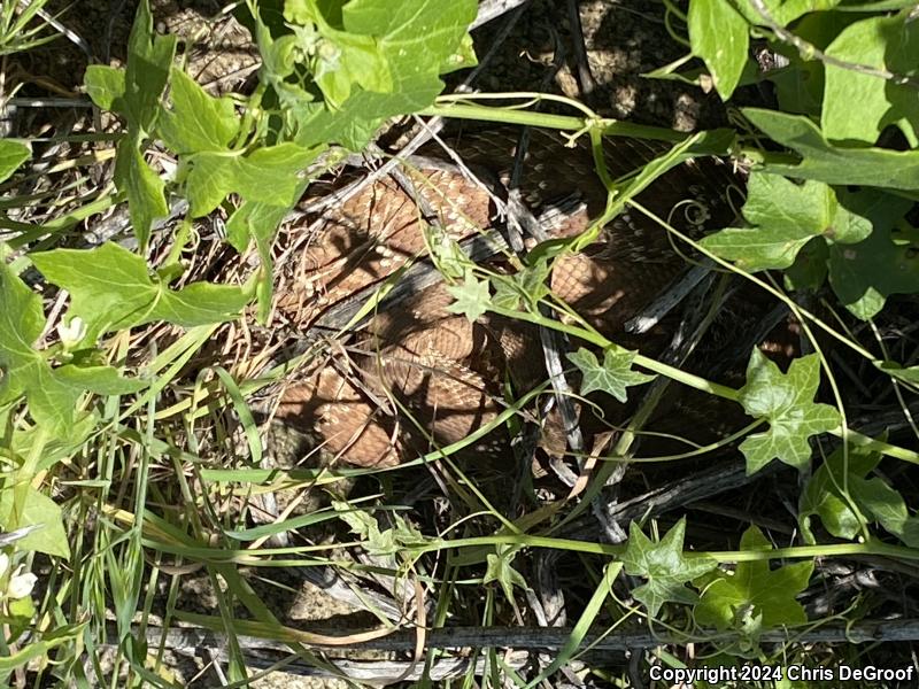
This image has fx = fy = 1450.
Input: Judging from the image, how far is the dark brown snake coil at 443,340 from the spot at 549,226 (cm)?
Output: About 10.9 cm, straight-line.
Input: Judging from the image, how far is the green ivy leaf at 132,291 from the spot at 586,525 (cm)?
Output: About 34.8 cm, straight-line.
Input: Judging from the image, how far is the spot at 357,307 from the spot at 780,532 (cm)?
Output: About 27.5 cm, straight-line.
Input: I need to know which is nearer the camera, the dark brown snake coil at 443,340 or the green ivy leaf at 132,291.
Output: Pretty sure it's the green ivy leaf.
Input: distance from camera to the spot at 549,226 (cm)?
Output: Roughly 82.3 cm.
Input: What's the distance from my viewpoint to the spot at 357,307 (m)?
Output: Roughly 0.848 m.
